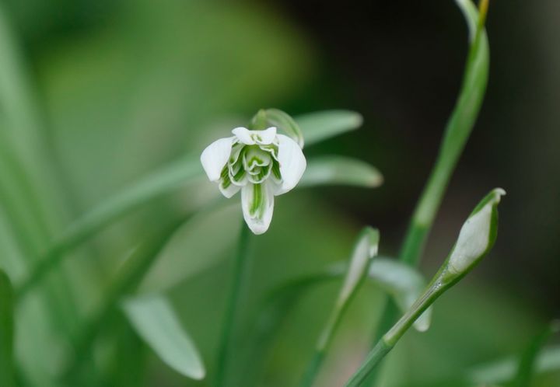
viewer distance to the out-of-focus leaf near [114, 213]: 0.387 meters
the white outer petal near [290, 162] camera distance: 0.275 meters
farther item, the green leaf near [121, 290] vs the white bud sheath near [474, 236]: the green leaf
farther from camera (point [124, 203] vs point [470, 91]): point [124, 203]
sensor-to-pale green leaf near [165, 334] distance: 0.352 meters
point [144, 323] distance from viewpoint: 0.358 meters
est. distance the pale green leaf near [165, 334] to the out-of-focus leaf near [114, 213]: 0.055 meters
